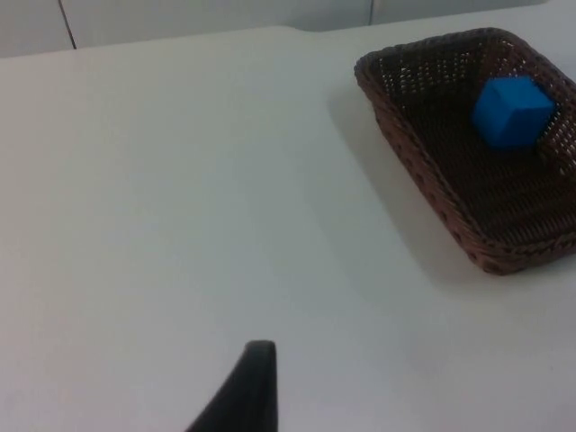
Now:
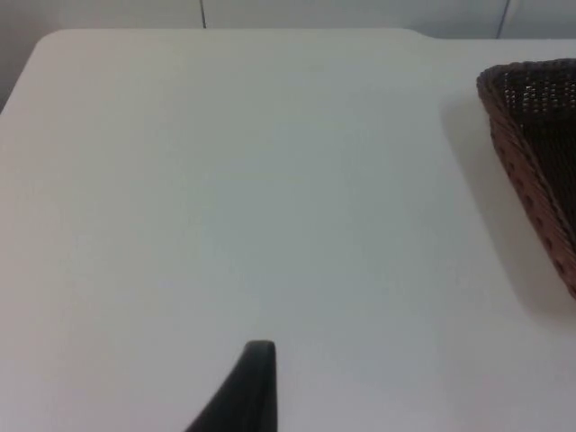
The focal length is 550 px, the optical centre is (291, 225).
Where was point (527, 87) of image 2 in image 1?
[402, 69]
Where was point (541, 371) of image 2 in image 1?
[454, 338]
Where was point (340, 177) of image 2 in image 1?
[239, 183]
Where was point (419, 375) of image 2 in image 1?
[343, 366]
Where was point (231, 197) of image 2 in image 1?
[129, 221]
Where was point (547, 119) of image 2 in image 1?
[426, 97]
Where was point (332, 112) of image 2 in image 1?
[221, 118]
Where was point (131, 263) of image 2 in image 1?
[29, 309]
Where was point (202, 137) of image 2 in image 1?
[88, 162]
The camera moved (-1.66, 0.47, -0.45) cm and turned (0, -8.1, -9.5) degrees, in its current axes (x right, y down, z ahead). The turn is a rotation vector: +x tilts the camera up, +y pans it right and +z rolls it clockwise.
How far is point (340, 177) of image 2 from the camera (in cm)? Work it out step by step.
Match in image 1: (239, 183)
Lens distortion: small
Corrected for the turn = (239, 183) rotated by (0, 8.1, 9.5) degrees = (324, 182)
Parallax in x = 324 − 340 = -16 px
Pixels from centre = 324 − 291 = 33 px
Depth = (focal length × move right − pixels from centre × move ahead) ÷ parallax = (550 × (-1.66) − 33 × (-0.45)) ÷ (-16) = (-913 − (-14.85)) ÷ (-16) = -898.15 ÷ (-16) = 56.1 cm
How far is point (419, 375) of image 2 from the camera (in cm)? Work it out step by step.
Match in image 1: (343, 366)
Lens distortion: small
Corrected for the turn = (343, 366) rotated by (0, 8.1, 9.5) degrees = (398, 382)
Parallax in x = 398 − 419 = -21 px
Pixels from centre = 398 − 291 = 107 px
Depth = (focal length × move right − pixels from centre × move ahead) ÷ parallax = (550 × (-1.66) − 107 × (-0.45)) ÷ (-21) = (-913 − (-48.15)) ÷ (-21) = -864.85 ÷ (-21) = 41.2 cm
